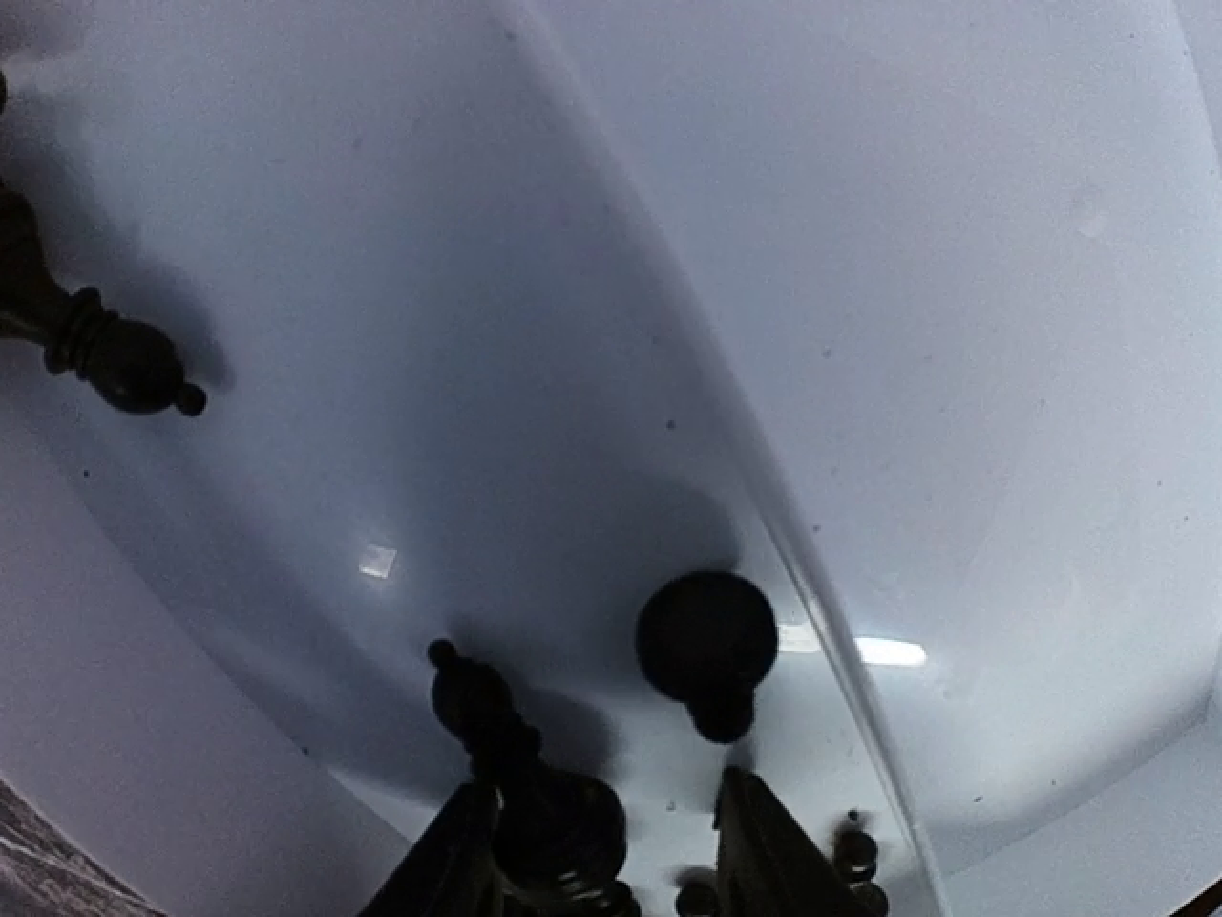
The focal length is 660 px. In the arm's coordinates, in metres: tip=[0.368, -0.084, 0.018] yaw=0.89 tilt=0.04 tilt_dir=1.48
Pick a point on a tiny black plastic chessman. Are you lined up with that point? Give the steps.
Tiny black plastic chessman: pixel (125, 358)
Spot straight below the gripper: (611, 809)
Gap right in the picture ≈ -0.050 m
Gap up in the picture ≈ 0.075 m
Picture right, in the arm's axes = (cos(yaw), sin(yaw)) = (cos(0.89), sin(0.89)) = (0.629, 0.777)
Picture up, in the arm's axes = (-sin(yaw), cos(yaw)) = (-0.777, 0.629)
Move = gap right * picture right + gap up * picture up = -0.050 * (0.629, 0.777) + 0.075 * (-0.777, 0.629) = (-0.090, 0.008) m
Target = tip + move = (0.368, -0.084) + (-0.090, 0.008) = (0.278, -0.076) m
Distance to move = sqrt((-0.090)^2 + 0.008^2) = 0.090 m
Lined up (within 0.02 m)? 0.090 >= 0.02, so no
